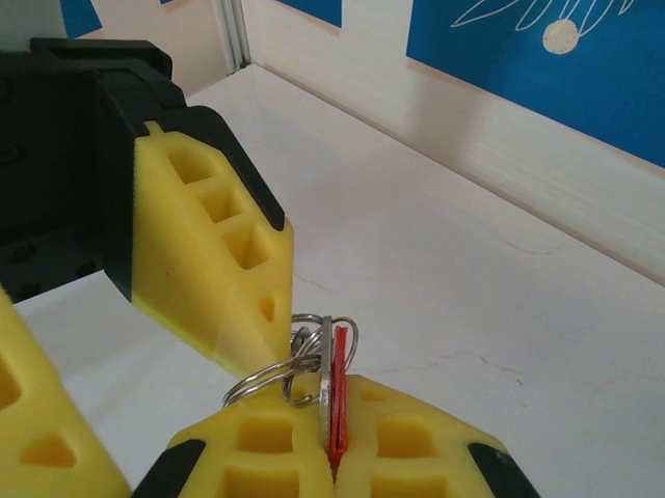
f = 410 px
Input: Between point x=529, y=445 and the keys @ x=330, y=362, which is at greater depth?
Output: point x=529, y=445
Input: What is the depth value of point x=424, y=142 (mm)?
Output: 648 mm
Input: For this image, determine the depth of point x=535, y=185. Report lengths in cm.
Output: 55.2 cm
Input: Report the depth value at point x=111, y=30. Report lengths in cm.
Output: 65.2 cm
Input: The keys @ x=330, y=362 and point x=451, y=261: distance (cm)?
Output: 47.0 cm
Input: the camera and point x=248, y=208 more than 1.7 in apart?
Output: yes
